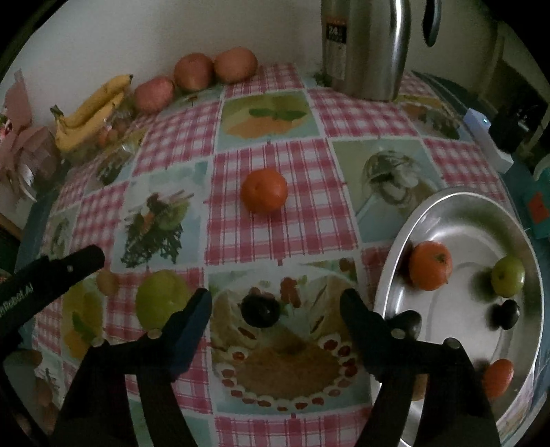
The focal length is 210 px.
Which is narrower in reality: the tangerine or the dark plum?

dark plum

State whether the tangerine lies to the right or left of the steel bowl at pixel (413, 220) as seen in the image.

left

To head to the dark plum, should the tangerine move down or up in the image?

down

